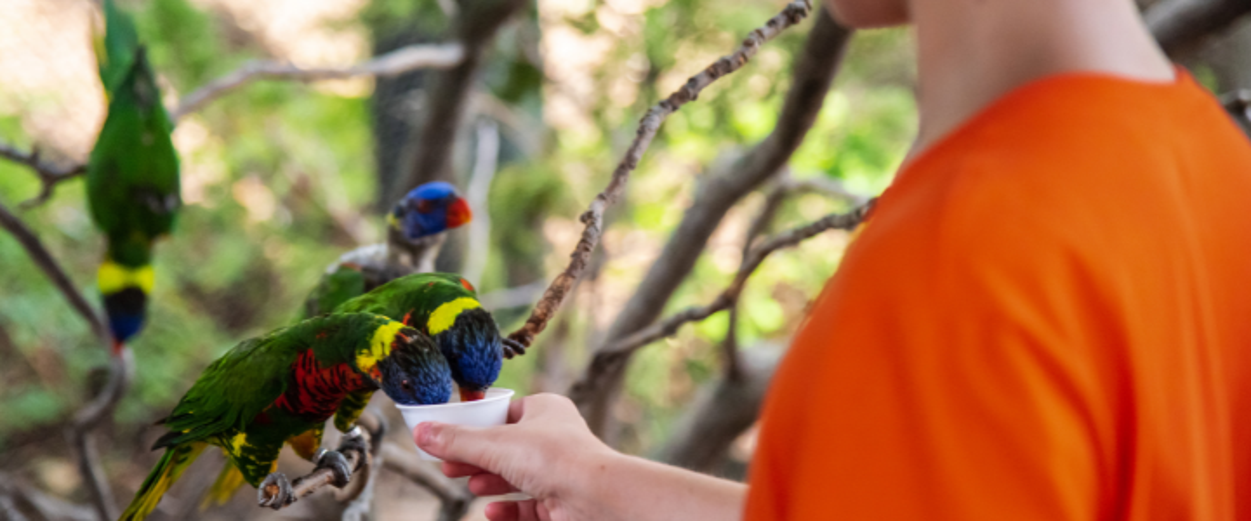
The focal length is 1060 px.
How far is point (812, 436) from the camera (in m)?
0.37
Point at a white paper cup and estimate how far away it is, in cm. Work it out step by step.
Position in the image: (461, 414)
Edges: (405, 422), (508, 403)
Size in pixels = sqrt((508 - 405)^2 + (422 - 403)^2) = 105 px
Actual size: about 5.4 cm
Depth = focal length * actual size / size in pixels = 1060 * 5.4 / 105 = 54.5 cm
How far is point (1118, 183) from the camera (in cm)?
36.6
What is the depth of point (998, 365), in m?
0.35
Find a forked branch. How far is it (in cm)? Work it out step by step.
Position in the image: (734, 285)
Edges: (595, 365), (869, 202)
Size in pixels = sqrt((869 - 595)^2 + (365 - 202)^2) = 319 px
Actual size: about 22.6 cm
Depth = focal length * actual size / size in pixels = 1060 * 22.6 / 319 = 75.1 cm
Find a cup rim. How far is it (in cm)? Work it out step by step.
Position in the image: (464, 403)
Edges: (397, 407), (515, 393)
Size in pixels = sqrt((515 - 397)^2 + (407 - 393)^2) = 119 px
Actual size: about 6.5 cm
Depth = focal length * actual size / size in pixels = 1060 * 6.5 / 119 = 57.9 cm
